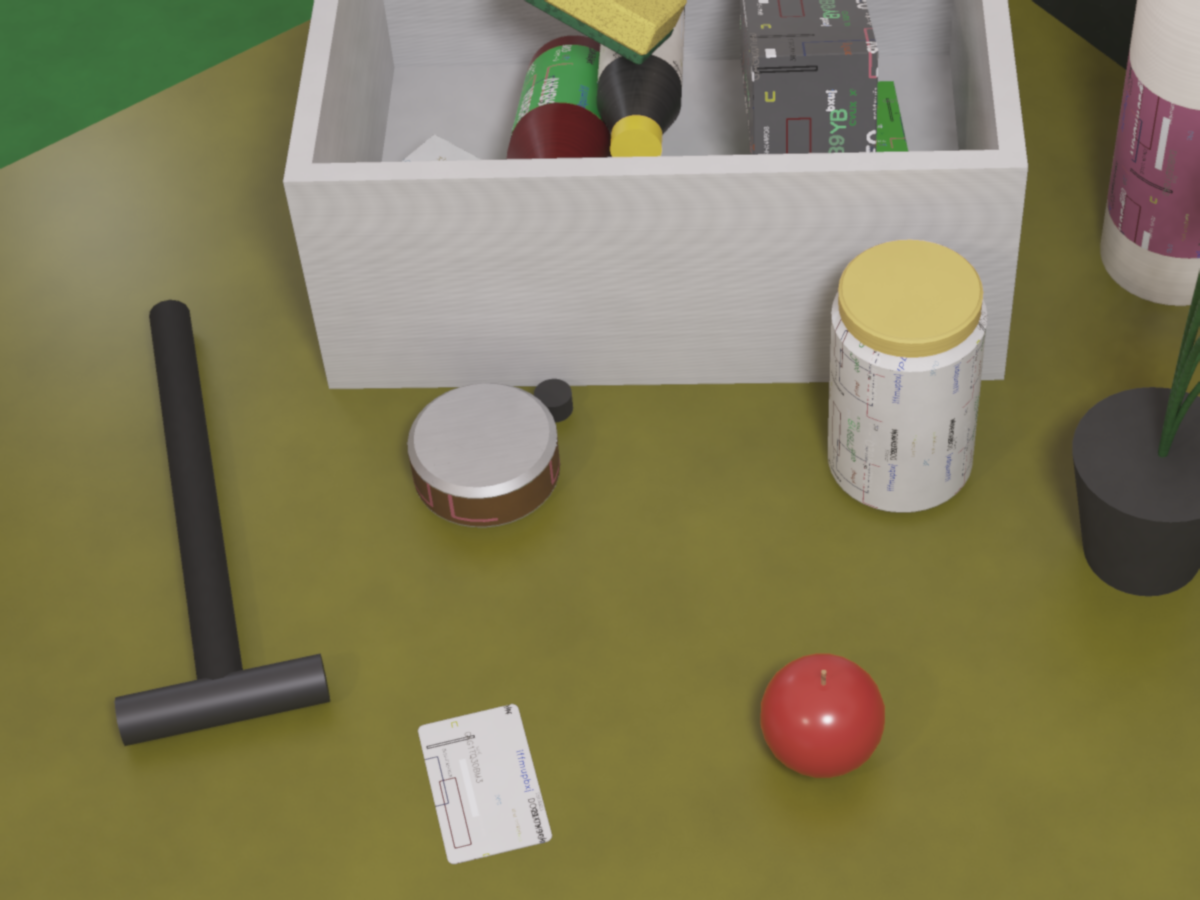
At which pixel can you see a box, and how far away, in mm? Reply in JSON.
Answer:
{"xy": [809, 76], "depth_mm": 1316}

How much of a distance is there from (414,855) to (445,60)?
0.605 m

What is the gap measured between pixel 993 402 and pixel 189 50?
172.2 cm

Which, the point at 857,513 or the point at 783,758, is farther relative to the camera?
the point at 857,513

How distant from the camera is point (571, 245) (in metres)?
1.295

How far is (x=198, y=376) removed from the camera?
4.549 feet

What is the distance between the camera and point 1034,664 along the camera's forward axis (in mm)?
1239

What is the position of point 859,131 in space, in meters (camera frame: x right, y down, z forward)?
(0.148, -0.182, 1.333)

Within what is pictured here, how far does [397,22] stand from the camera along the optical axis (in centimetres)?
154.5

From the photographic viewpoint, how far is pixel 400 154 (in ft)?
4.983

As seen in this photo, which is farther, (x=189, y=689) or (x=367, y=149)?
(x=367, y=149)

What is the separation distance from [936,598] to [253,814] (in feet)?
1.259

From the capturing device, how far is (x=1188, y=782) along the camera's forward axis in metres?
1.188

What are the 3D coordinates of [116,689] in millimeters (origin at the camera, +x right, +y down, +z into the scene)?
(-262, 130, 1263)

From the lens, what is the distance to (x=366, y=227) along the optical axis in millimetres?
1289

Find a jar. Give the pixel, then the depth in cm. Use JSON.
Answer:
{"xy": [905, 375], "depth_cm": 121.5}

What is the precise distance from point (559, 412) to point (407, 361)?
0.096 metres

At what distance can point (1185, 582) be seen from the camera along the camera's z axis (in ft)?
4.140

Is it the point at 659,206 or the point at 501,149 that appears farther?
the point at 501,149
